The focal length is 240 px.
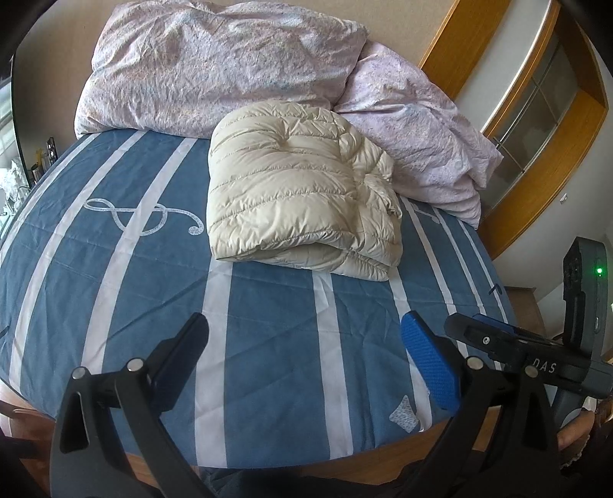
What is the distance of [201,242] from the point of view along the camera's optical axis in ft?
0.939

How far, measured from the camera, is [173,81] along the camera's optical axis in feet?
1.083

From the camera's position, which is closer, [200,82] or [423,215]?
[200,82]

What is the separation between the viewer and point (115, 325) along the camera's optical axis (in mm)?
183

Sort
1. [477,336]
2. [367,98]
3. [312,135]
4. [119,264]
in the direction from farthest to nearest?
[367,98] → [312,135] → [119,264] → [477,336]

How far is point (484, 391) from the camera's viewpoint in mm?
50

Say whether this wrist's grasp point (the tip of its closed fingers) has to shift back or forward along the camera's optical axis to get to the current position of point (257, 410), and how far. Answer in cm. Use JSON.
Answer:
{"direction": "forward", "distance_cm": 6.1}

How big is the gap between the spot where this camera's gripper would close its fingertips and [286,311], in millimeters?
147

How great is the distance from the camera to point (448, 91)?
1.592 feet

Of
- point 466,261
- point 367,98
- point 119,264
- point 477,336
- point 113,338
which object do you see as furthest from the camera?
point 466,261

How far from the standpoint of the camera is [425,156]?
1.630 feet

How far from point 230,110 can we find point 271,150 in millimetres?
207

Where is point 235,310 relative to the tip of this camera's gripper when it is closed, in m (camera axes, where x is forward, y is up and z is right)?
(0.120, -0.032, -0.078)

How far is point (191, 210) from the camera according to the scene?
12.23 inches

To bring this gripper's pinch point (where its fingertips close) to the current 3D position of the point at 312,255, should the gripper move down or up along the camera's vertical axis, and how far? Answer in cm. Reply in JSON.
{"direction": "up", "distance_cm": 2.8}

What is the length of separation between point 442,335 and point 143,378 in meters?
0.403

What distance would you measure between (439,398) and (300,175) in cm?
26.0

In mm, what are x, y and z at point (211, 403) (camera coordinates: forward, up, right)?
(179, -148, -90)

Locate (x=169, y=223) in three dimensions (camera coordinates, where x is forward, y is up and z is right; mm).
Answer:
(284, 36, -185)

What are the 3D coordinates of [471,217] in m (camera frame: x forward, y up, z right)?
(0.631, 0.109, 0.543)

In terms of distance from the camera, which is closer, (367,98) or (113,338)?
(113,338)

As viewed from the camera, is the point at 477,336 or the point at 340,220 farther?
the point at 340,220

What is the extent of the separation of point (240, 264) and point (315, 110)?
0.978 ft

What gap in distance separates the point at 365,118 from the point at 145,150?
47.7cm

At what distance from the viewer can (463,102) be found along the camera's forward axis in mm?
518

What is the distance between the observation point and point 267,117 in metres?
0.329
